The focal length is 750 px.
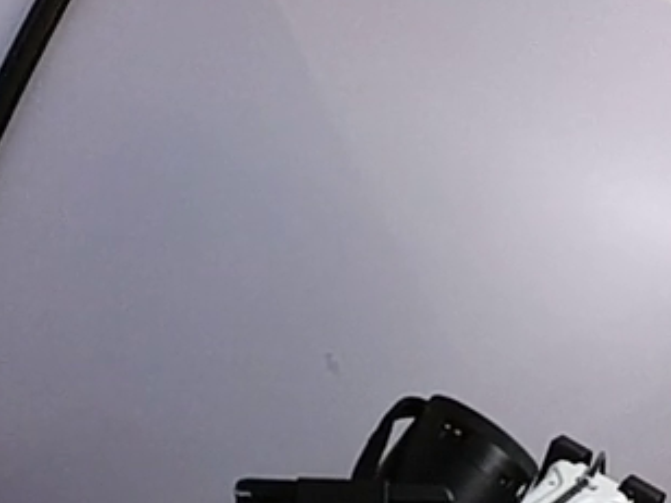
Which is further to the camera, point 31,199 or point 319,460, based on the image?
point 31,199

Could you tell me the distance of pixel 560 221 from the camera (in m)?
0.78

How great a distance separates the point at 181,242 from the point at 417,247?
0.26 metres

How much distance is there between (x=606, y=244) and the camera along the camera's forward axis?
76.8 centimetres

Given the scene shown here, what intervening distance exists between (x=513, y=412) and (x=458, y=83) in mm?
360

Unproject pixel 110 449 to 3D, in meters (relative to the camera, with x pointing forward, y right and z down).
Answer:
(0.825, -0.265, 0.227)

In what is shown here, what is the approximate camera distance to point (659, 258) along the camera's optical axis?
759mm

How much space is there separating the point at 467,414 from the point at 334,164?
0.55 meters

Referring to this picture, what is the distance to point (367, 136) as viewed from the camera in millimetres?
808

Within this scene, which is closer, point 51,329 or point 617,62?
point 617,62

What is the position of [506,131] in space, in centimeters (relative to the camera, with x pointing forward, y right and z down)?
(78.8, 18.3, -13.1)

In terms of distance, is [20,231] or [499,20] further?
[20,231]

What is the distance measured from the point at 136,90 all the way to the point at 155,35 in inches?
2.73

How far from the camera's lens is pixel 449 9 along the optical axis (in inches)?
31.56

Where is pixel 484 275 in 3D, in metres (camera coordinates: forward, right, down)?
(0.783, 0.158, 0.024)

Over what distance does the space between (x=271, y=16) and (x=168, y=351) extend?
0.40 meters

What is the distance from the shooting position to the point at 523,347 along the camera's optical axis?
77.4 centimetres

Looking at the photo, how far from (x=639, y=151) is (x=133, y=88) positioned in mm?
575

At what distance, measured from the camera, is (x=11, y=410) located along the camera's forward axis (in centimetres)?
84.5

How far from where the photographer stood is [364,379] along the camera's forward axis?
793mm

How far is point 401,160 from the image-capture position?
31.55 inches
